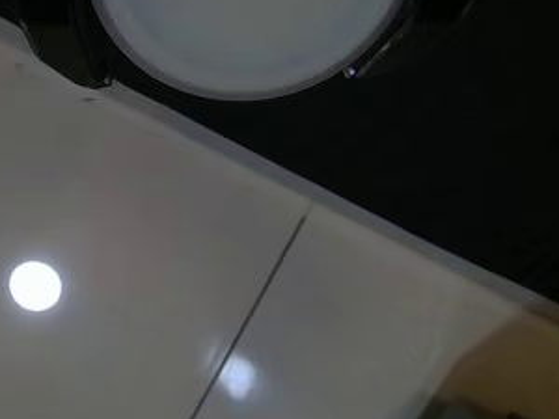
> How much greater is the camera distance to the spot at pixel (545, 362) than to the spot at pixel (10, 205) (cm)? Roughly is fine. Answer in a sentence.
The spot at pixel (545, 362) is more remote from the camera than the spot at pixel (10, 205) by 13 centimetres.
> Work out how far the spot at pixel (492, 362) is from the camera's viewpoint. Measure in cm. Roughly is fine. Answer in a sentence.
The camera sees the spot at pixel (492, 362) at a depth of 84 centimetres.
> How far is the spot at pixel (455, 336) from me, looking through this camera (cm)? Roughly is fine. Answer in a sentence.
The camera sees the spot at pixel (455, 336) at a depth of 82 centimetres.
> What depth does the camera see the spot at pixel (146, 293) at (cm)? Roughly is fine. Answer in a sentence.
The z-distance from the camera to the spot at pixel (146, 293) is 76 centimetres.
> what's the real distance the spot at pixel (10, 205) to the spot at pixel (545, 362)
Measure in cm. Roughly is fine. Answer in a sentence.
The vector from the spot at pixel (10, 205) to the spot at pixel (545, 362) has a length of 58 centimetres.
> The spot at pixel (405, 259): less than 40 centimetres from camera? Yes or no?
no
> Depth to the spot at pixel (88, 129), please. Measure in cm. Roughly is fine. Answer in a sentence.
The z-distance from the camera to the spot at pixel (88, 129) is 71 centimetres.
